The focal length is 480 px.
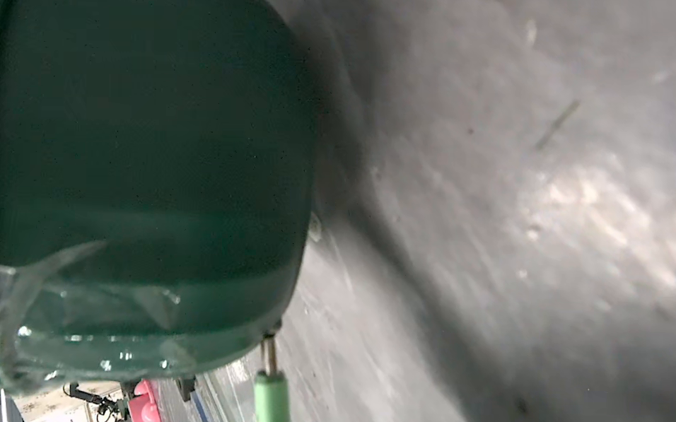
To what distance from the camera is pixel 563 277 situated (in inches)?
2.90

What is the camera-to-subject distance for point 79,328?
0.070 metres

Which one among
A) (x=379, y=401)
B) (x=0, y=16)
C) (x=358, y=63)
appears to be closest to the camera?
(x=0, y=16)

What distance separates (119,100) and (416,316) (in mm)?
71

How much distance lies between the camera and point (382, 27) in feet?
0.298

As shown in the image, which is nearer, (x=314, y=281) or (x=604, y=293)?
(x=604, y=293)

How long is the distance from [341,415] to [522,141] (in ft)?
0.347

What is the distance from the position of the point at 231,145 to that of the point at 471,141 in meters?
0.038

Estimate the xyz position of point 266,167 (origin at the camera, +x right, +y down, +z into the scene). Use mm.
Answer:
(-12, -7, 79)

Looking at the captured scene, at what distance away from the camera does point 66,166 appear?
0.065m

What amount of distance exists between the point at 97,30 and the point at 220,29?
20 millimetres

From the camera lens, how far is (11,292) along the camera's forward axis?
0.208ft

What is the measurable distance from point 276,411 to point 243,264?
33mm

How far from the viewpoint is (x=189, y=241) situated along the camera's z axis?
73mm

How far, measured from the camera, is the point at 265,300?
0.283 feet

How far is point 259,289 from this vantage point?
8.3 centimetres

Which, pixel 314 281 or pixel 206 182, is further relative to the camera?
pixel 314 281

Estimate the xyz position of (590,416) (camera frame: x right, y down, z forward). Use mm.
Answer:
(36, 28, 76)

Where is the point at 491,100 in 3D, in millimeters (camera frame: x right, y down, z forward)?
(22, -15, 76)

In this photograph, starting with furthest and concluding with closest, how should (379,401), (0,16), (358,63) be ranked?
1. (379,401)
2. (358,63)
3. (0,16)

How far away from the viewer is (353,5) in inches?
3.79

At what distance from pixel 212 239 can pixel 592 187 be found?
0.175 feet

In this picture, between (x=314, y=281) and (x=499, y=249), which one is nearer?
(x=499, y=249)
